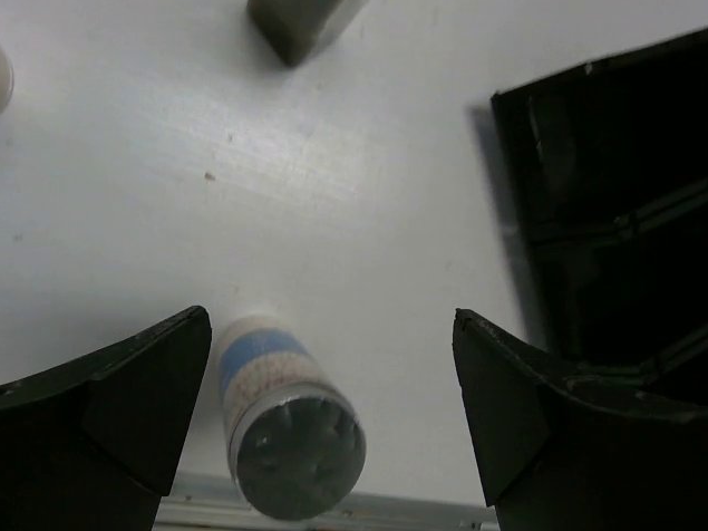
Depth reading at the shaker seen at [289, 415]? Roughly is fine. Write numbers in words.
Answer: Eighteen centimetres
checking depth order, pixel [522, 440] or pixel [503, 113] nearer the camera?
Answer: Pixel [522, 440]
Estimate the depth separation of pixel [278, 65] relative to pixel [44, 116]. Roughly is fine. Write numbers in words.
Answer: Four centimetres
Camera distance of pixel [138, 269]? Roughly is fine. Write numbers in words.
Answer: Twenty-eight centimetres
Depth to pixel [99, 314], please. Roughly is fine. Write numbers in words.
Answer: Twenty-eight centimetres
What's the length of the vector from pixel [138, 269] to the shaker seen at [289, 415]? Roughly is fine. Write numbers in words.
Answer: Seventeen centimetres
